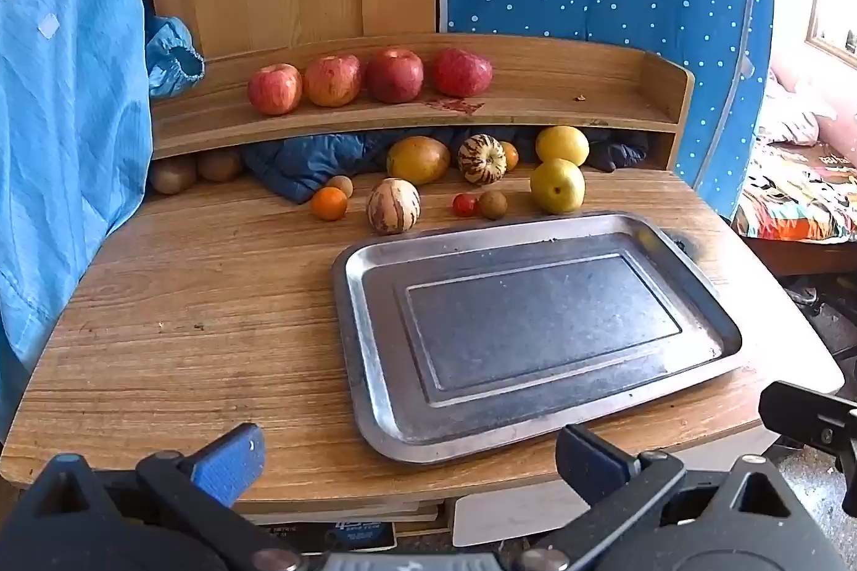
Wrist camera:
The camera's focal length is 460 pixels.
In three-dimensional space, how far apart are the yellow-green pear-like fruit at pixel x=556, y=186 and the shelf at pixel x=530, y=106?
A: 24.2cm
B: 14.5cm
B: 14.5cm
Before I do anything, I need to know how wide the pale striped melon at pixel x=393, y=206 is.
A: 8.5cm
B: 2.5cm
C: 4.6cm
C: 4.6cm
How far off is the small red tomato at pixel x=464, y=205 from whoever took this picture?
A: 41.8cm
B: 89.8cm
A: 41.8cm
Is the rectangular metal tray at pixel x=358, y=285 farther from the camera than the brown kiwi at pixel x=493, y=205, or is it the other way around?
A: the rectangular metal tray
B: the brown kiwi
B: the brown kiwi
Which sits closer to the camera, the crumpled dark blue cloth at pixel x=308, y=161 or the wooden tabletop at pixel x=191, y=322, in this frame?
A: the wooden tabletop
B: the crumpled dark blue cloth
A: the wooden tabletop
